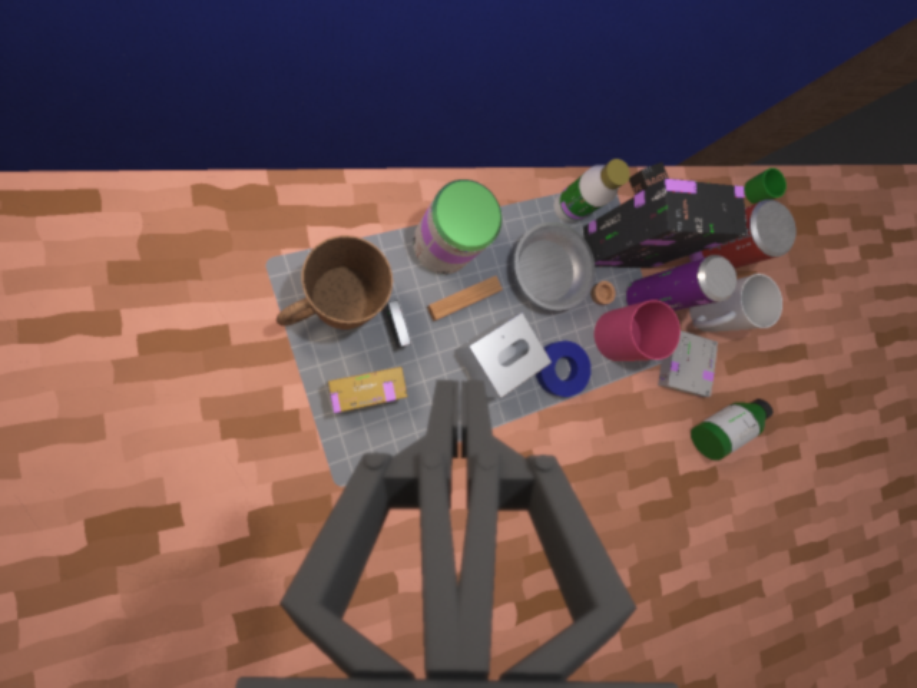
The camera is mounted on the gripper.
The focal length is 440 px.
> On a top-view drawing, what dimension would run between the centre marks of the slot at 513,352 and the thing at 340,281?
~193 mm
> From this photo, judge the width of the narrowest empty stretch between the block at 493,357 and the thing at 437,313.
~33 mm
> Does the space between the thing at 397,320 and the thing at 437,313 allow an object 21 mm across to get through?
yes
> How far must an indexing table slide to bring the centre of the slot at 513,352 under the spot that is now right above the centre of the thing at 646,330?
~182 mm
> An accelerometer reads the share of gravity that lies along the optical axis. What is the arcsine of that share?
~73 deg
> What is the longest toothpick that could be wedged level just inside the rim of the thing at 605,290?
~21 mm
